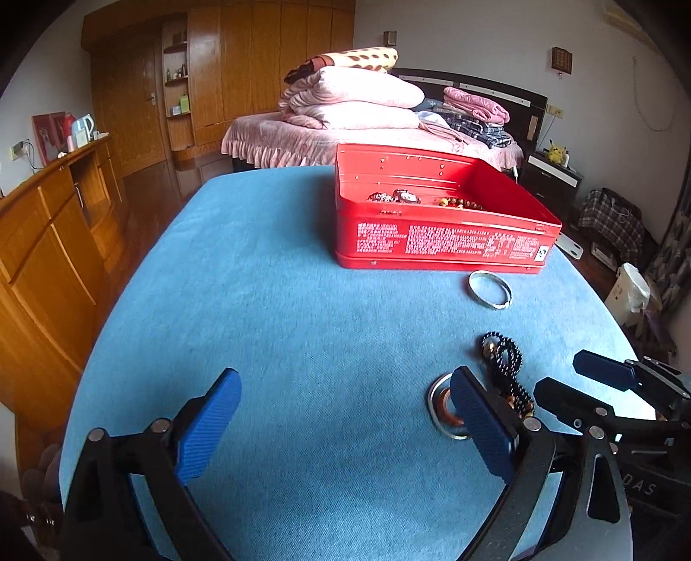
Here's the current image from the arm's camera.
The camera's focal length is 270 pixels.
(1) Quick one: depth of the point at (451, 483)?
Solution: Roughly 4.5in from the viewpoint.
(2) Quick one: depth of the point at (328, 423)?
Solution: Roughly 5.7in from the viewpoint.
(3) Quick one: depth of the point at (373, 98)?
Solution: Roughly 39.5in from the viewpoint.
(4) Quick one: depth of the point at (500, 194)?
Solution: Roughly 13.0in from the viewpoint.
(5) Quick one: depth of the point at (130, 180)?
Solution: Roughly 89.7in from the viewpoint.
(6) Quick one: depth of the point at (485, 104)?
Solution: Roughly 48.4in from the viewpoint.
